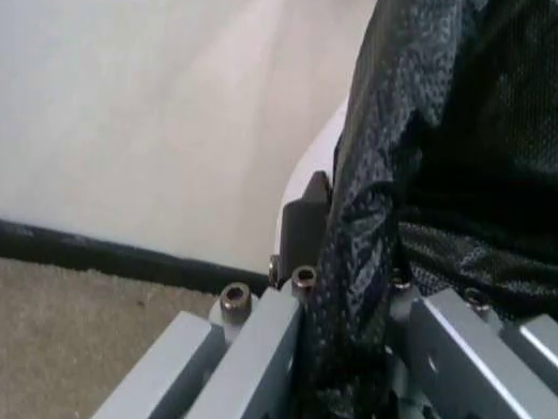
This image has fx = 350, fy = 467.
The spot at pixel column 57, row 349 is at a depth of 45.7 cm.
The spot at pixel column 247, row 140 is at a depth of 42.0 cm.
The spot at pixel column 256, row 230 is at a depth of 50.3 cm.
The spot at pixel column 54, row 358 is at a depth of 45.1 cm.
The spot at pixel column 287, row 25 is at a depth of 34.6 cm.
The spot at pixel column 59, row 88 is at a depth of 37.1 cm.
